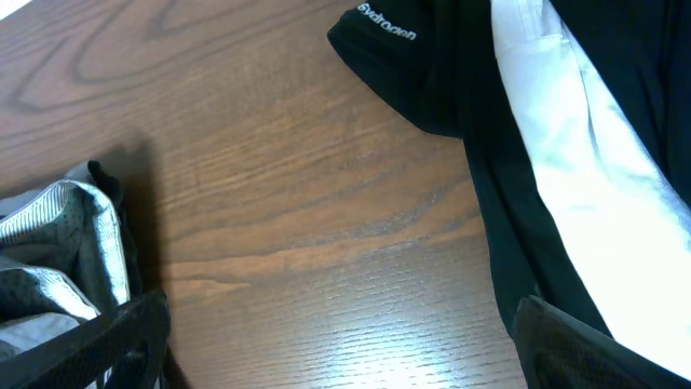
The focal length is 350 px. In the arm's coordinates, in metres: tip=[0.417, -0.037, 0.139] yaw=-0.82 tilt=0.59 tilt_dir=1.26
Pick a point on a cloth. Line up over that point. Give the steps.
Cloth: pixel (618, 209)
Going straight down, the gripper lands at: (412, 262)
Offset right in the image ≈ 0.112 m
Offset up in the image ≈ 0.035 m
Image right, in the arm's axes = (cos(yaw), sin(yaw)) = (cos(-0.82), sin(-0.82)) = (0.682, -0.731)
Image up, in the arm's axes = (-sin(yaw), cos(yaw)) = (0.731, 0.682)
Move = offset right × image right + offset up × image up = 0.112 × (0.682, -0.731) + 0.035 × (0.731, 0.682) = (0.102, -0.058) m
Target = tip + move = (0.417, -0.037) + (0.102, -0.058) = (0.519, -0.095) m
Distance to move = √(0.102² + (-0.058)²) = 0.117 m
Lined up before moving (within 0.02 m)? 0.117 ≥ 0.02, so no
